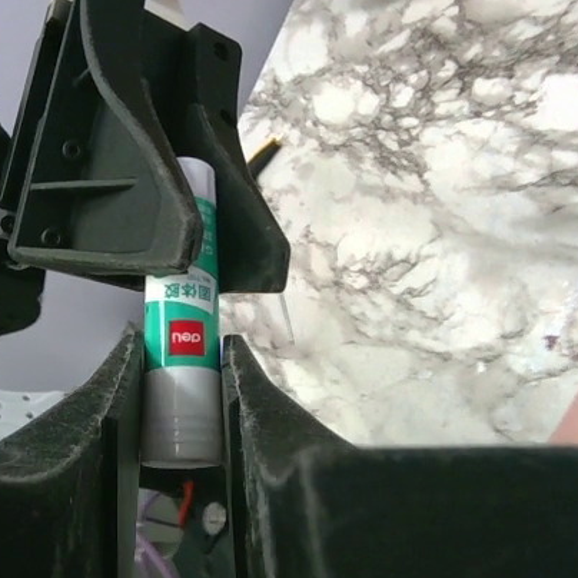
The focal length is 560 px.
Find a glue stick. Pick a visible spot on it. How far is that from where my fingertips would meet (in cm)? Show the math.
Where the fingertips would meet: at (189, 349), depth ≈ 14.9 cm
Glue stick: at (183, 421), depth ≈ 12.2 cm
Ahead = object depth - fingertip depth = 12.2 - 14.9 = -2.7 cm
Right of the fingertips ≈ 0.0 cm
Down from the fingertips ≈ 1.2 cm
Total distance = sqrt(ahead^2 + right^2 + down^2) = sqrt((-2.7)^2 + 0.0^2 + 1.2^2) = 3.0 cm
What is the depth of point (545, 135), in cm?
37.4
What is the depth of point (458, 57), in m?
0.46
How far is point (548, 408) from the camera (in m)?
0.32
